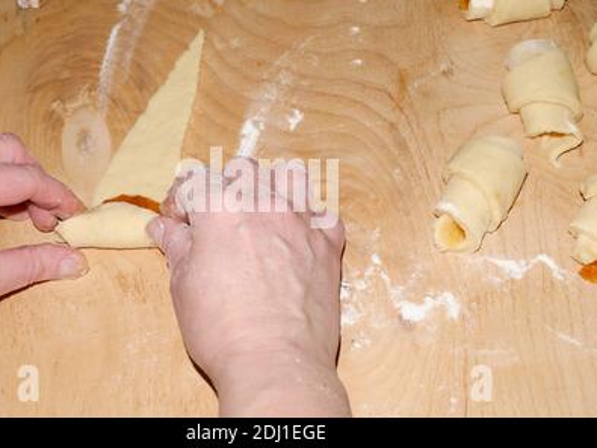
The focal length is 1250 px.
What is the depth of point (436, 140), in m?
0.633
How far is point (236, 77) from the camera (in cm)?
65.6
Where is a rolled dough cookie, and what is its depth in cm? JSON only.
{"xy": [141, 165], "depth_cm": 62.8}
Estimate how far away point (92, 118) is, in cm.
64.9
